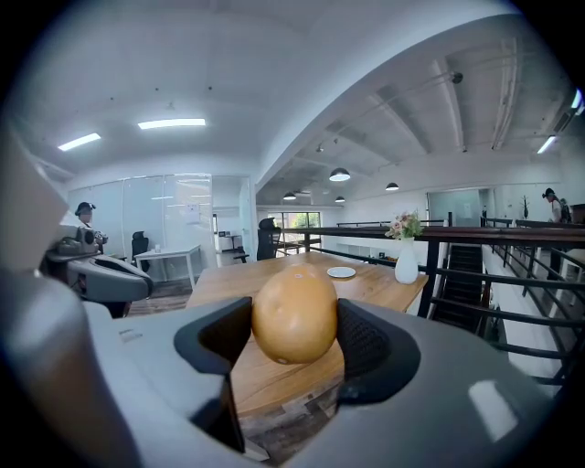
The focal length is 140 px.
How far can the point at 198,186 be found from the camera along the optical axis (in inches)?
111.57

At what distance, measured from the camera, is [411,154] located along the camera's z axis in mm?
3828

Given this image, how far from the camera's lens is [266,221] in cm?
203.0

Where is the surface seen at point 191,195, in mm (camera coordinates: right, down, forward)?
(-2430, -887, 2769)

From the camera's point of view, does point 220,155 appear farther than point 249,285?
Yes

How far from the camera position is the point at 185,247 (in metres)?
2.56

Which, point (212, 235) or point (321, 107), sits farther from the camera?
point (212, 235)

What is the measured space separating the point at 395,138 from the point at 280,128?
3727 millimetres

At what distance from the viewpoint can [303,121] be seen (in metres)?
1.41

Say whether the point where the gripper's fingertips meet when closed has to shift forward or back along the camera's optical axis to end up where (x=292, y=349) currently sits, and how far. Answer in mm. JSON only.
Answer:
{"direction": "back", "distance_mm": 40}

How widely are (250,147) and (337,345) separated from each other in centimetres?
414.3

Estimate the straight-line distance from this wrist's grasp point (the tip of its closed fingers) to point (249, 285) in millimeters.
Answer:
633

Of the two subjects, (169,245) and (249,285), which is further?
(169,245)

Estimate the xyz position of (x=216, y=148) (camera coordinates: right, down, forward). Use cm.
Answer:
(-196.3, -212.0, 289.0)

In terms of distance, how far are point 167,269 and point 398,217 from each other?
407.2 centimetres

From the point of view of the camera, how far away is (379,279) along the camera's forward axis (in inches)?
23.16

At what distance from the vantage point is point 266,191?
6.31 m

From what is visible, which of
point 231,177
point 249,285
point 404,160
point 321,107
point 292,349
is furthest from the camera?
point 404,160

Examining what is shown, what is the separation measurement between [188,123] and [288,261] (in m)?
2.75

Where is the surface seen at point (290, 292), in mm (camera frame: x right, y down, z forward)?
(-2, 38, 83)

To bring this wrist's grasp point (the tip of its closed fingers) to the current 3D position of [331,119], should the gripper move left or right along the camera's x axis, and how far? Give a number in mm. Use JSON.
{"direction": "right", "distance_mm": 410}

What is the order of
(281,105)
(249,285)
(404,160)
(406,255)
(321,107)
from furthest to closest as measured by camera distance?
(404,160)
(281,105)
(321,107)
(249,285)
(406,255)

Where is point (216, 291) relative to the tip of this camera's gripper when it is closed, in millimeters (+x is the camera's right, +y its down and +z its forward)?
(-373, 233, 484)

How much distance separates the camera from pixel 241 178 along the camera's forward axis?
12.514 ft

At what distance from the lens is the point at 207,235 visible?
2.98m

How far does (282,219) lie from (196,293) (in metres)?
6.17

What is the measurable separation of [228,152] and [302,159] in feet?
8.02
